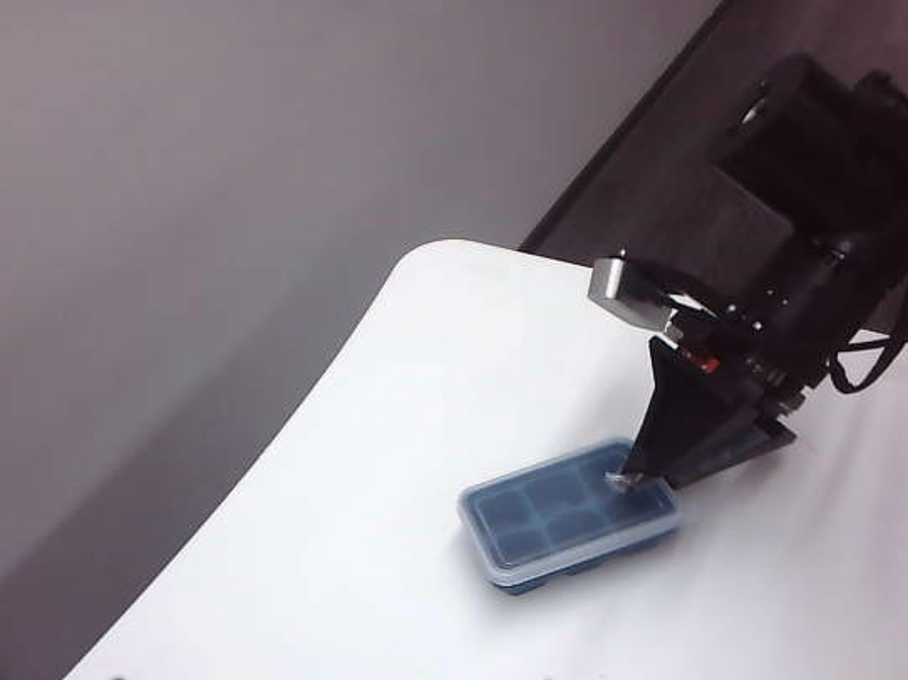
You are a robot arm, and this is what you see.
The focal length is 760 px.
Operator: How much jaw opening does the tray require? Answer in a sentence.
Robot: My estimate is 65 mm.
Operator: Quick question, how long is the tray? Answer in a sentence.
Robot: It's about 102 mm long.
